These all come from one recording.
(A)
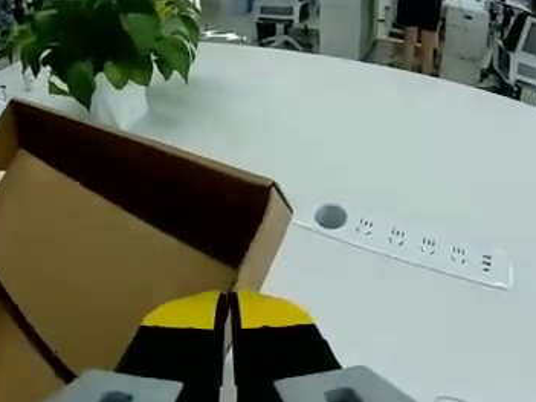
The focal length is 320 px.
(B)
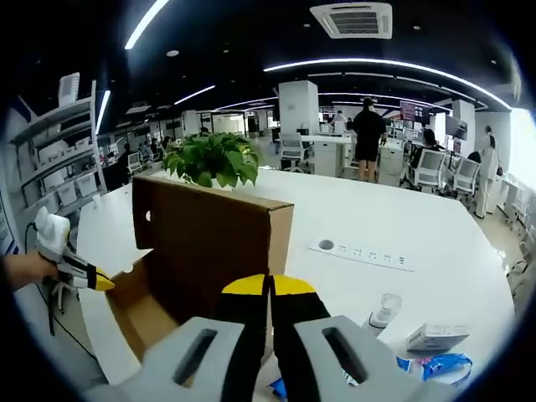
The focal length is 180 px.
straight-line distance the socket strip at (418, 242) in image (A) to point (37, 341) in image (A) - 43.7 centimeters
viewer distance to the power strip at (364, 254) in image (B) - 37.9 centimeters
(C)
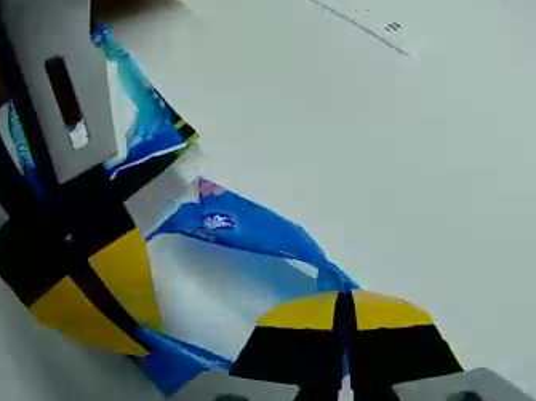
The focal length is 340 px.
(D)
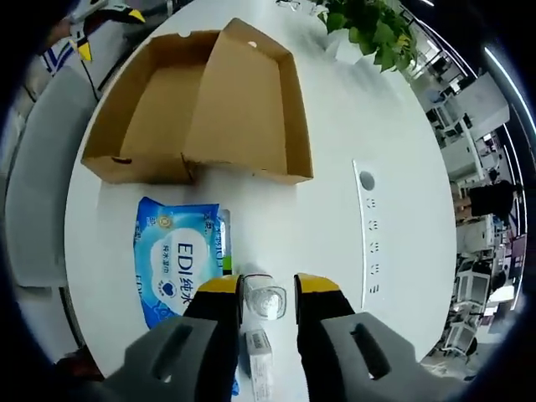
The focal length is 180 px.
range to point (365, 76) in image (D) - 42.5 centimeters
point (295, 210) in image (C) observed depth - 21.6 centimeters
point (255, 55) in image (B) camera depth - 286.1 centimeters
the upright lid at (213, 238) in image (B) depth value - 18.9 centimeters
